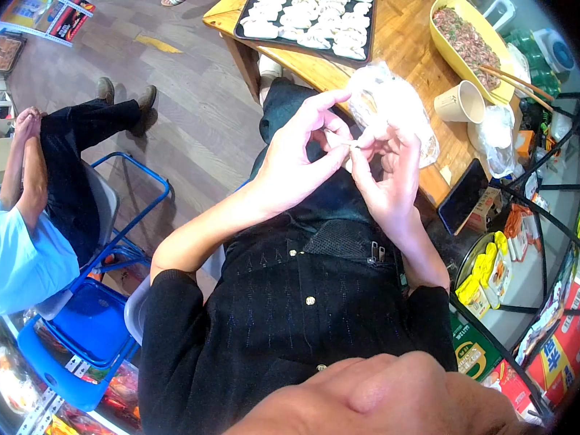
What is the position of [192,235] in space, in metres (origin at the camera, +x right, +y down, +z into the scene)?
(-0.129, 0.024, 0.278)

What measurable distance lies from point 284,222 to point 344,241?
4.90 inches

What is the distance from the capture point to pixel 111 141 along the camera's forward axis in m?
0.885

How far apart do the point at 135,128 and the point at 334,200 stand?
1061mm

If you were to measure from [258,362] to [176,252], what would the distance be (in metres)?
0.189

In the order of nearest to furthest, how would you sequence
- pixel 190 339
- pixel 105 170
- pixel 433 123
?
pixel 190 339 < pixel 433 123 < pixel 105 170

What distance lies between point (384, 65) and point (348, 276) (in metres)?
0.344

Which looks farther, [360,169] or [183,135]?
[183,135]

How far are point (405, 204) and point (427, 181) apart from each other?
0.203 meters

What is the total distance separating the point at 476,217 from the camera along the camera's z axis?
0.781 metres

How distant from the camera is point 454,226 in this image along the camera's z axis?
0.371m

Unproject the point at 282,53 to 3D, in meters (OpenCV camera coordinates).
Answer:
(-0.007, -0.270, 0.296)

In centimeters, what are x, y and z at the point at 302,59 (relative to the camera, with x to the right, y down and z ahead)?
(2.5, -25.9, 29.9)

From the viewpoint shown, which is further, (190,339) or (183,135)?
(183,135)

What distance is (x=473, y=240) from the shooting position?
764mm

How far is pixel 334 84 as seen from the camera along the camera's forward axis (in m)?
0.312

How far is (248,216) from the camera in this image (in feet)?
0.810

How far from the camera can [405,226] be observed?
24.0 cm

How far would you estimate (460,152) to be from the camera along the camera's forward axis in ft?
1.110

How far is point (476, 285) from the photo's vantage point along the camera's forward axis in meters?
0.645

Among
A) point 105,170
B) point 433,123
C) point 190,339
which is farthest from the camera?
point 105,170

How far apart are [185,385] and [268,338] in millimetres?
104

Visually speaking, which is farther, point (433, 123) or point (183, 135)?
point (183, 135)
